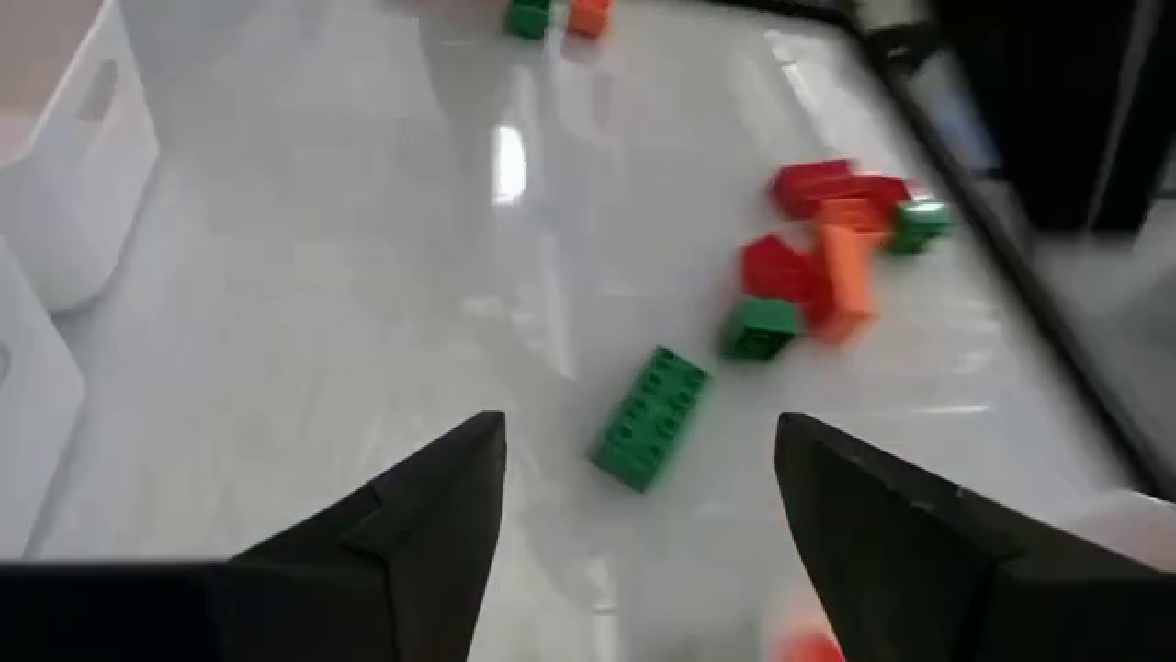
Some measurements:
> Width of the small green studded plastic brick at column 647, row 425 please.
29 mm
> which of the red block at column 794, row 181 and the green block at column 533, row 30 does the camera see from farther away
the green block
> Along whichever side is longest, how long is the small green studded plastic brick at column 647, row 425?
64 mm
> What's the straight distance from the red block at column 794, row 181 over to the green block at column 533, row 30?
229 mm
